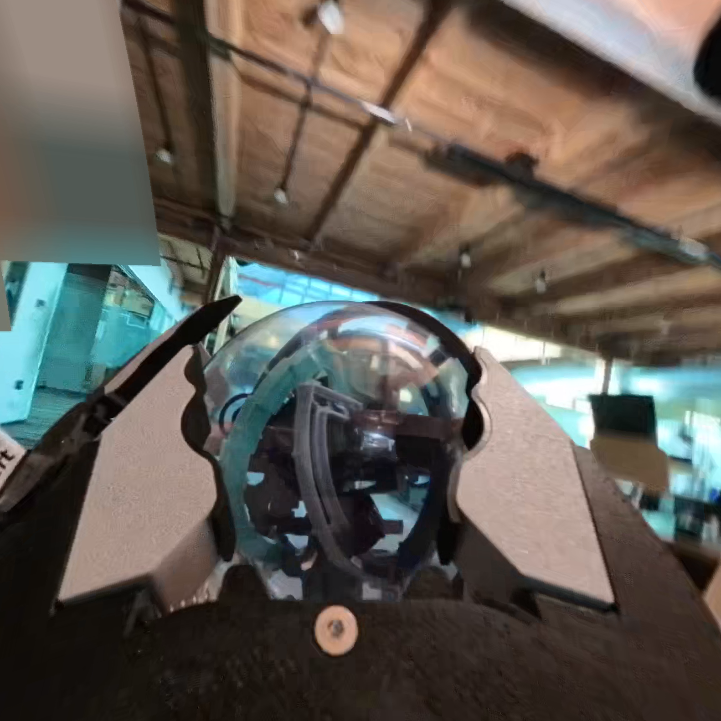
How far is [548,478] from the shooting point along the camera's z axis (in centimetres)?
7.9

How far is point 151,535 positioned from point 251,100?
397.7cm

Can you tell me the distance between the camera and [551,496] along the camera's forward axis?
0.244 ft

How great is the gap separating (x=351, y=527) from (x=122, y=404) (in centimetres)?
17.0

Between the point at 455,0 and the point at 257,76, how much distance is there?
1.63 metres

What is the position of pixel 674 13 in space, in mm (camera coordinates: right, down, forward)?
(1218, -1350, 1596)

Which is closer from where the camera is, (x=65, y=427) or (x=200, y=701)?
(x=200, y=701)

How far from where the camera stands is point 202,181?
4.61m

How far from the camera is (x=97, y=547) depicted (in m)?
0.06

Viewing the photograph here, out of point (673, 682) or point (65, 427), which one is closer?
point (673, 682)

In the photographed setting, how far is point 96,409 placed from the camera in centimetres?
21.0

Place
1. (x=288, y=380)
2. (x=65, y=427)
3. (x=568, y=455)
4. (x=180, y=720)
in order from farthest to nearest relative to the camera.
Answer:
1. (x=65, y=427)
2. (x=288, y=380)
3. (x=568, y=455)
4. (x=180, y=720)

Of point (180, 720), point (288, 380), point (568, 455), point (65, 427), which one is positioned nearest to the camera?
point (180, 720)

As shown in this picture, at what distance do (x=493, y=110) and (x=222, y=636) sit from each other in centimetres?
356.0

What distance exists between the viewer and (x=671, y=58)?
5.233 feet

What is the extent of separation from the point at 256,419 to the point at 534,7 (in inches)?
64.27

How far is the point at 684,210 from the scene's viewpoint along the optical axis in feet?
10.87

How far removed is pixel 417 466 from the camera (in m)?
0.14

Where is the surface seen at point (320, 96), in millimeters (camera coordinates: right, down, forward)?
(-342, -2112, 3039)

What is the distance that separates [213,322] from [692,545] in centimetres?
191.1

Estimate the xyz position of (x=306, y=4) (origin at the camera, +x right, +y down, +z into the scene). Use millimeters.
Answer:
(-353, -2222, 2386)

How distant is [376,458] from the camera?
138 millimetres

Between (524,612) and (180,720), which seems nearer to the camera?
(180,720)
